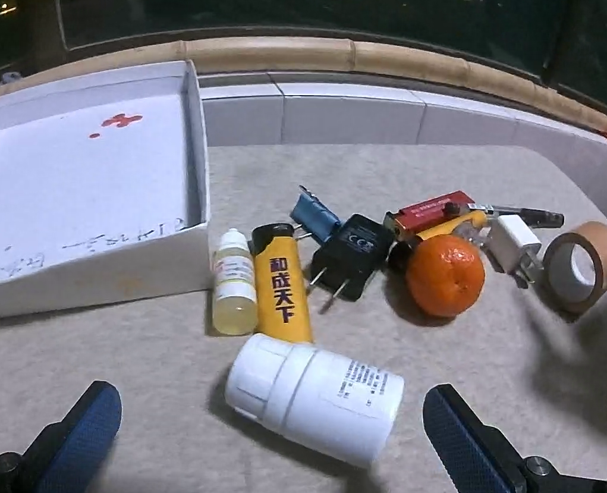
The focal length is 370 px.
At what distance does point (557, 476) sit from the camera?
5.7 centimetres

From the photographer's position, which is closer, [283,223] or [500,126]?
[283,223]

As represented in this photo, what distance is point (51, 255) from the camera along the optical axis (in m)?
0.18

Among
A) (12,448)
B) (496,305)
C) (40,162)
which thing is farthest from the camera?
(40,162)

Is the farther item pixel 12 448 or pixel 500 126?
pixel 500 126

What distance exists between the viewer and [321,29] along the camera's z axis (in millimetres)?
454

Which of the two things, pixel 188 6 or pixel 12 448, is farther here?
pixel 188 6

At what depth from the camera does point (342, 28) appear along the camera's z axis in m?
0.46

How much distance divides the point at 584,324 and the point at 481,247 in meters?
0.09

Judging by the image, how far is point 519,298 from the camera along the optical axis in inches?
7.89

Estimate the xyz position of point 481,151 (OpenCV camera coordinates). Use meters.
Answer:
(0.185, -0.102, 0.342)

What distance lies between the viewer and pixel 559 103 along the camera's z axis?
0.56 m

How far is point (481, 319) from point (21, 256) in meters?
0.28

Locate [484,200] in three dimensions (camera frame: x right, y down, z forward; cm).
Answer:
(14.9, -4.1, 27.5)

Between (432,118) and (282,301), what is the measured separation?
16.40 inches

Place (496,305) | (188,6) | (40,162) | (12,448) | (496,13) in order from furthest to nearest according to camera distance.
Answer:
(496,13)
(188,6)
(40,162)
(496,305)
(12,448)

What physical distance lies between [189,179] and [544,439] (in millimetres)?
270

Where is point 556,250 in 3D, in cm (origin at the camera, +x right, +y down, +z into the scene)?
(15.8, -0.3, 19.0)

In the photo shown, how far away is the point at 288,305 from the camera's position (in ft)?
0.52

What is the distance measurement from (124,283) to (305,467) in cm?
11.4

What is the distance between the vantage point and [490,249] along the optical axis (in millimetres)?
224

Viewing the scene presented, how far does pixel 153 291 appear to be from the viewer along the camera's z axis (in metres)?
0.17

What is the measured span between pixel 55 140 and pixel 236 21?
0.921ft
